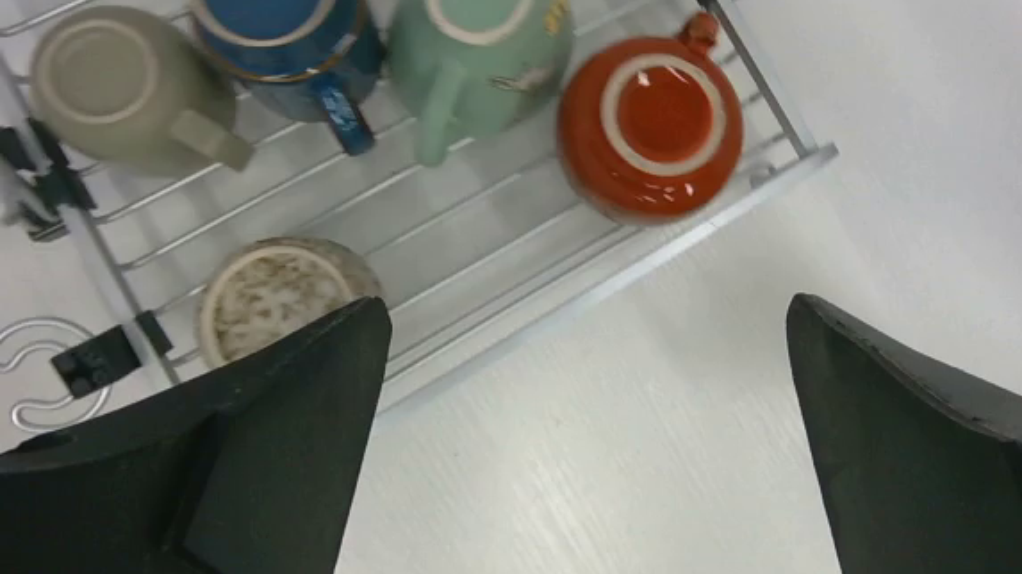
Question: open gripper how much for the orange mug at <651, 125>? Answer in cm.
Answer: Approximately 7.9 cm.

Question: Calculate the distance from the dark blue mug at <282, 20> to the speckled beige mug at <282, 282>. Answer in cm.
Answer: Just about 10.0 cm.

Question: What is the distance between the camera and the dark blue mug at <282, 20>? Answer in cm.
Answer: Estimated at 24.6 cm.

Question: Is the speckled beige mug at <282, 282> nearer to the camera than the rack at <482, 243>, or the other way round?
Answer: The closer one is the speckled beige mug.

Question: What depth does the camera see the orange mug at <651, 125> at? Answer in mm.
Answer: Roughly 282 mm.

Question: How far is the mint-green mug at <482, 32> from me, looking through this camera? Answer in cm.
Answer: 27.4 cm or so.

